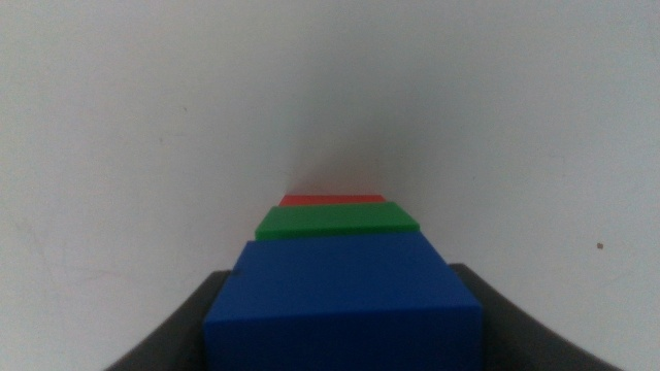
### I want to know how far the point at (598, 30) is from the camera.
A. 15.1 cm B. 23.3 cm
B. 23.3 cm

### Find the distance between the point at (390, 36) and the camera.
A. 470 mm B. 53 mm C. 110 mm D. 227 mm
D. 227 mm

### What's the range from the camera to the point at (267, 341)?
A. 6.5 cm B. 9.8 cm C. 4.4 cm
B. 9.8 cm

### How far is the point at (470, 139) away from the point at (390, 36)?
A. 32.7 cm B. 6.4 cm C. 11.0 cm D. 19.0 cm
B. 6.4 cm

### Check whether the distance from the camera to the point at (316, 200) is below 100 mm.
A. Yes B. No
B. No

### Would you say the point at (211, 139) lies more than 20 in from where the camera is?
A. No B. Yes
A. No

